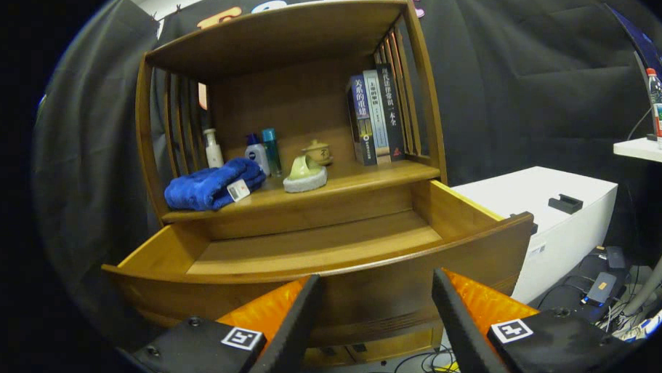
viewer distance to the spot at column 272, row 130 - 0.627 metres
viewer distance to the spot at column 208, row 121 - 0.639 metres
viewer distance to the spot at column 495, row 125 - 0.955 metres
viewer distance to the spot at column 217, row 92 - 0.668 metres
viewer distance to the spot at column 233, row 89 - 0.670 metres
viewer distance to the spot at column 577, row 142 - 0.643 metres
